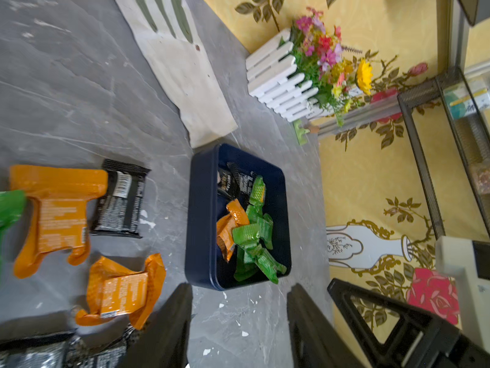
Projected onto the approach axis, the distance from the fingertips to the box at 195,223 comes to 159mm.
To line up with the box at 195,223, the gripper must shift left.
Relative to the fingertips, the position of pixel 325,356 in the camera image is lower.
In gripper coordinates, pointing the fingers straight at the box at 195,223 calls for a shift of 54mm left and 86mm down.
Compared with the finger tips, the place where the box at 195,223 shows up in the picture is higher.
